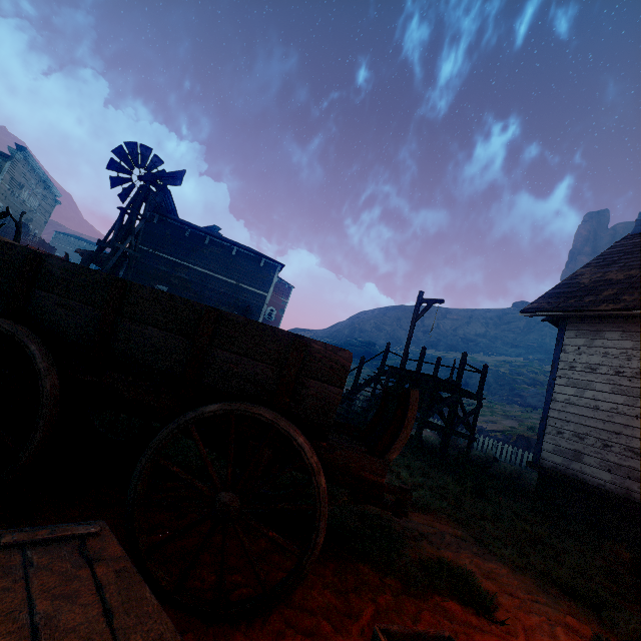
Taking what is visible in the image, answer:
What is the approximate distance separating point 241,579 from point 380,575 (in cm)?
125

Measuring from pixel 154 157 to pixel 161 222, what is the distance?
4.68 metres

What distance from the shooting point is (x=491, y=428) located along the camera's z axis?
24.4 m

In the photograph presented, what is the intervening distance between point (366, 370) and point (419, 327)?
100 ft

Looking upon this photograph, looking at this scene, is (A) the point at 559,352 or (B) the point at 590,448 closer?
(B) the point at 590,448

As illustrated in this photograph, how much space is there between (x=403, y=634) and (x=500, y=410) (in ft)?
114

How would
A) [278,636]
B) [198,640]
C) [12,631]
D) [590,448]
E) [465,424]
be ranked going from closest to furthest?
[12,631], [198,640], [278,636], [590,448], [465,424]

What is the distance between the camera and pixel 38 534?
54.6 inches

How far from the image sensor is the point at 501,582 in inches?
130

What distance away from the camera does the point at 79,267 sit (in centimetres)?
221

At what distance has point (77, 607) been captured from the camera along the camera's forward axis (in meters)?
1.14

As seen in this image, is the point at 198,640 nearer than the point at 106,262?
Yes

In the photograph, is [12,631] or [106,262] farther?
[106,262]

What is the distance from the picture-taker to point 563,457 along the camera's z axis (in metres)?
7.72

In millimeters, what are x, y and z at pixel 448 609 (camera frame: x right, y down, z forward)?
(1011, 2287, 2537)

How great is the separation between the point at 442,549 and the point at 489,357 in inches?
2464

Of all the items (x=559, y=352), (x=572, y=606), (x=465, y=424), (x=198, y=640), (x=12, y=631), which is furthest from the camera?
(x=465, y=424)

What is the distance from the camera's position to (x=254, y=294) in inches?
773

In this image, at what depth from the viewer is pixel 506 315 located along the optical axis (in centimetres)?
7162

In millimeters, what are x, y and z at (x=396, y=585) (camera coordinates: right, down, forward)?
(619, 2168, 2623)

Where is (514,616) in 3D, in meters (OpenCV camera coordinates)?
(1.65, 2.52, 2.73)

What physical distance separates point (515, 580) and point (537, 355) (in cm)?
6598

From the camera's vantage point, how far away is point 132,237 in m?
13.0
